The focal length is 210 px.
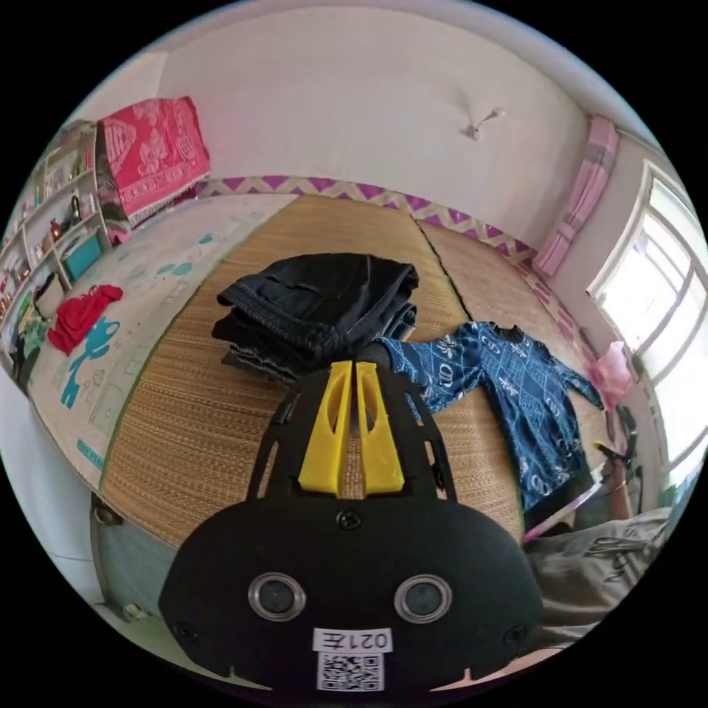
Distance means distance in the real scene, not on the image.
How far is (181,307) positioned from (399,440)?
689mm

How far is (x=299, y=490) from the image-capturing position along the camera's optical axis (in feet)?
0.20

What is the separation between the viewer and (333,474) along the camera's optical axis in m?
0.06

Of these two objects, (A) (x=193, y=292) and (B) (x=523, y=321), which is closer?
(A) (x=193, y=292)

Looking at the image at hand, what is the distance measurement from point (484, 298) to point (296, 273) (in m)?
0.90

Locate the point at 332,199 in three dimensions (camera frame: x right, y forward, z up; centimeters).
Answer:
(-18.1, 138.7, 129.0)

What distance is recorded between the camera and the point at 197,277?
0.56 metres

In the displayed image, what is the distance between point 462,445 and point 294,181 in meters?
2.03

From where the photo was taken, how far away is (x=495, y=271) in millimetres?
1191

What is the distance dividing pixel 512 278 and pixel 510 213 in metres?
0.86

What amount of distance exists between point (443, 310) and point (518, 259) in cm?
197.3

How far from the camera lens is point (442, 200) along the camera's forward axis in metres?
1.42

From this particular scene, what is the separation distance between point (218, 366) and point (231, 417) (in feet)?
0.42

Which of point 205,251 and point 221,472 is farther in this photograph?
point 205,251

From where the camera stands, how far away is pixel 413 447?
0.07m

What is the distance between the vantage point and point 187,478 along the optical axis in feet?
0.85

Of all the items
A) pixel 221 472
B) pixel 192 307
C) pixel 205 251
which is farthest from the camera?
pixel 205 251

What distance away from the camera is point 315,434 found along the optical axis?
78mm

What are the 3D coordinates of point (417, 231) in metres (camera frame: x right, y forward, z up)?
(0.432, 1.257, 0.895)

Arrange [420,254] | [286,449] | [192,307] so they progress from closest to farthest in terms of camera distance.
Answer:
[286,449] → [192,307] → [420,254]

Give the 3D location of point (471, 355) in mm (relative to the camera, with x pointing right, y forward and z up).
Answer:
(361, 595, 14)

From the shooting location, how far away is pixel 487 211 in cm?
141.4

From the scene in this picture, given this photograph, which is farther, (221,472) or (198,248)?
(198,248)
